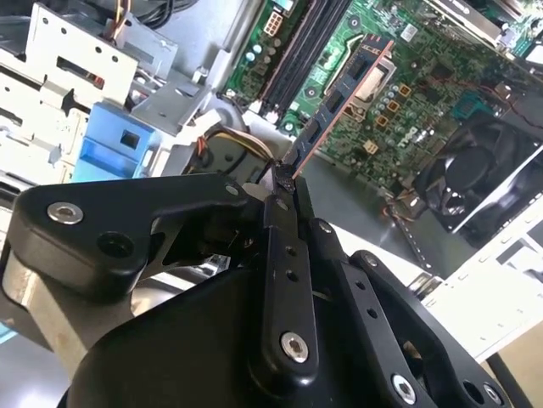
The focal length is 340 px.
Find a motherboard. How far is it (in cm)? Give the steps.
Location: (445, 71)
Opposite edges: (226, 93), (517, 97)
Size in pixels = sqrt((517 - 226)**2 + (97 - 93)**2) = 291 px
Physical size ~ 28.7 cm
Depth = focal length * physical size / size in pixels = 340 * 28.7 / 291 = 33.5 cm
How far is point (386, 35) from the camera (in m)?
0.325
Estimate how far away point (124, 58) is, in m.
0.202
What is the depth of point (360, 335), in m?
0.074
